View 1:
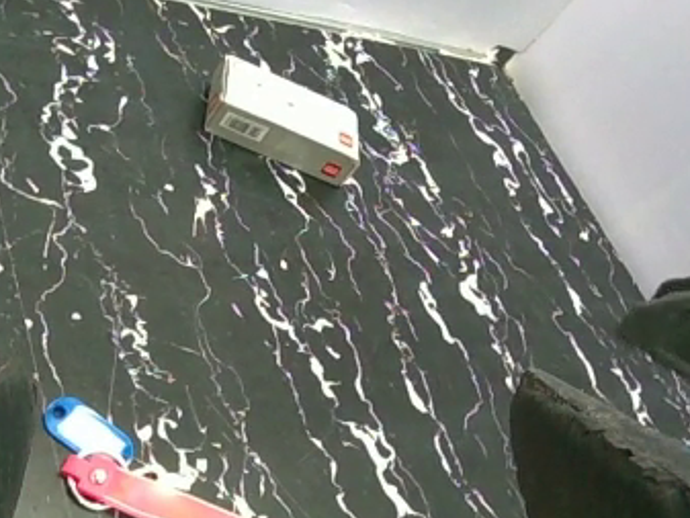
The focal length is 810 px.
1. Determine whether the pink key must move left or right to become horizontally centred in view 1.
right
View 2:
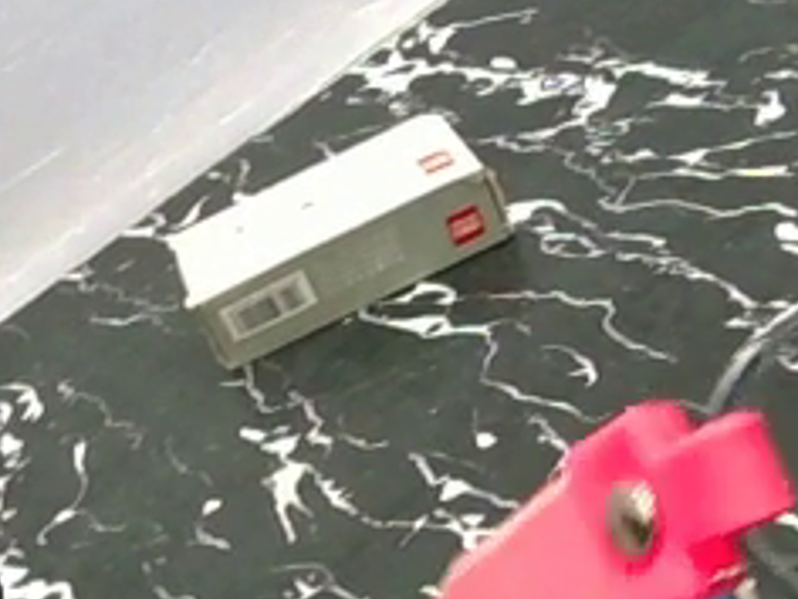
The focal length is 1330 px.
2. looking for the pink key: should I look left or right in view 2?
right
